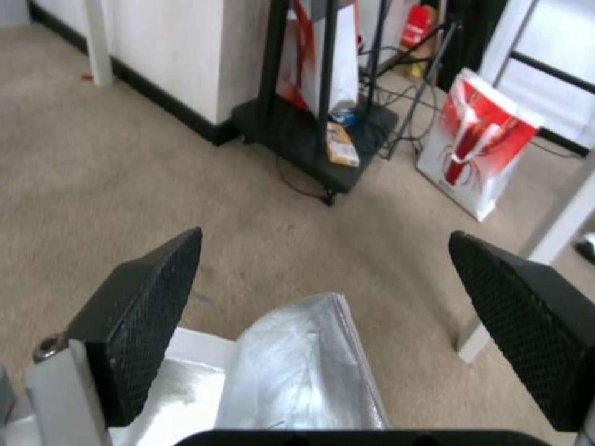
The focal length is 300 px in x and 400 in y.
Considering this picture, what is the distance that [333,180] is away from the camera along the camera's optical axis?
859 mm

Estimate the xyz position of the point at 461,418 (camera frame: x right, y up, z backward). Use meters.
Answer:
(0.316, -0.281, -0.574)

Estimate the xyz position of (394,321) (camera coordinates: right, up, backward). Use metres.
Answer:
(0.221, -0.167, -0.686)

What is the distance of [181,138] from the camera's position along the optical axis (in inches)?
36.25

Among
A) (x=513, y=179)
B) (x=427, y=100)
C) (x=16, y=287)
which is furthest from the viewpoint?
(x=427, y=100)

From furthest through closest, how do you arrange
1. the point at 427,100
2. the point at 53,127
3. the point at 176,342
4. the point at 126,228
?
the point at 427,100 > the point at 53,127 > the point at 126,228 > the point at 176,342

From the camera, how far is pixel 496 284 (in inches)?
3.69

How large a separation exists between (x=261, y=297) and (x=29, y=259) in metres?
0.431

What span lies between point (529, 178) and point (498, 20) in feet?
3.572

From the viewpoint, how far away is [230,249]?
2.266 ft

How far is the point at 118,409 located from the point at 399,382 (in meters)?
0.608

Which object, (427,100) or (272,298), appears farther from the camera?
(427,100)

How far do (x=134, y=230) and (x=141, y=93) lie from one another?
0.539 m

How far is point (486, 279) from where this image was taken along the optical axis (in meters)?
0.098

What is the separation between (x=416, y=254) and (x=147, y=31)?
96.4 centimetres

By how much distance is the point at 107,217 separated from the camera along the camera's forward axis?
2.144 feet

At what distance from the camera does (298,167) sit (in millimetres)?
903

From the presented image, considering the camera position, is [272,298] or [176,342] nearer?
[176,342]

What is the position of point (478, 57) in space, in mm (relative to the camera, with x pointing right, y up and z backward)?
(1357, 945, -2219)

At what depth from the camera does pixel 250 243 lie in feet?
2.367

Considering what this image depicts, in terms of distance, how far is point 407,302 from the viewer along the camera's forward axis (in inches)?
29.01

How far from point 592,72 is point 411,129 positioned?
1.556m

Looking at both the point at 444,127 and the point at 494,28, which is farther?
the point at 494,28
